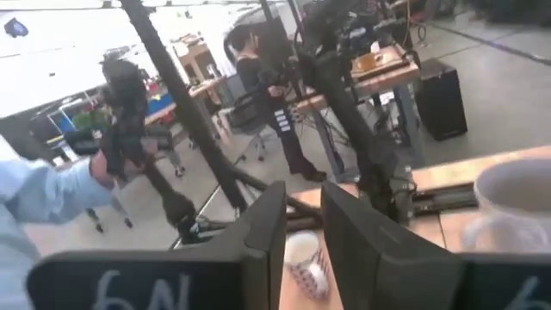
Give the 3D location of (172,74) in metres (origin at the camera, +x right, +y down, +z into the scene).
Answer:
(-0.235, -0.188, 0.639)

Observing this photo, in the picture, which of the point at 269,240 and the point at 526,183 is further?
the point at 526,183

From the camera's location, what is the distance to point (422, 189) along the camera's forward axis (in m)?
0.672

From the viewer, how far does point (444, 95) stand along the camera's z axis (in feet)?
7.519

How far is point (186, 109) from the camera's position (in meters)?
0.659

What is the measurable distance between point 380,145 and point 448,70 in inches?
84.98

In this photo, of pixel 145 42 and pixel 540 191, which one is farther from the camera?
pixel 145 42

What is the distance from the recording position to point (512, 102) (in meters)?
2.247

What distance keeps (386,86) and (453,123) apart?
3.189 feet

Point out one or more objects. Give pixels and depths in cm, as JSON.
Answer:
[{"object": "white mug", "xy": [306, 257], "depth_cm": 51.3}]

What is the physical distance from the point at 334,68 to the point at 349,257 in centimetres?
52.4

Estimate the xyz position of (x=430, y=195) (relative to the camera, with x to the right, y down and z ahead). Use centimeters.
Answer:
(36.9, 9.2, 64.9)

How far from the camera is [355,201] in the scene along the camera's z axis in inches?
3.58

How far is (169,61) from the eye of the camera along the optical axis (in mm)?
636

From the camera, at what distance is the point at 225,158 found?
72.0cm

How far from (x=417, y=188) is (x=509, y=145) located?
1.716 metres

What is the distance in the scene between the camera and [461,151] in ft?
6.666

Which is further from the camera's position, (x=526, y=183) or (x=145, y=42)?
(x=145, y=42)
